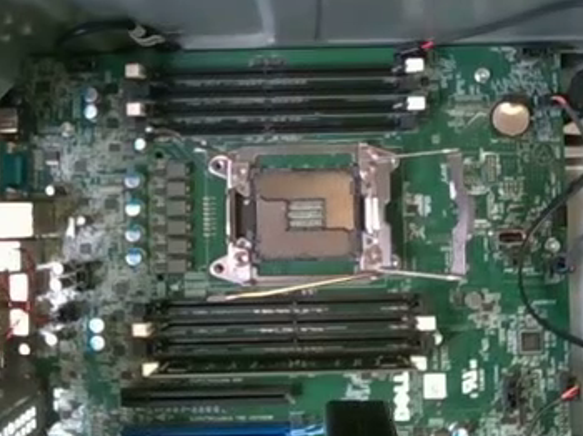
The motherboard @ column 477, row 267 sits 35.5 centimetres from the camera.
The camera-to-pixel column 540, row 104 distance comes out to 35.2 centimetres.
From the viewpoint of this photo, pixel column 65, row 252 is 36.2 centimetres away.
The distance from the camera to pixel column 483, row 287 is 35.5 centimetres.
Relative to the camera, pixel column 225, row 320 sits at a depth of 35.8 centimetres.
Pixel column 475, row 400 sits 35.7 centimetres from the camera.
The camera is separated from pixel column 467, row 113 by 35.3 centimetres.
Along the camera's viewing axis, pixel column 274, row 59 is 35.4 centimetres out.
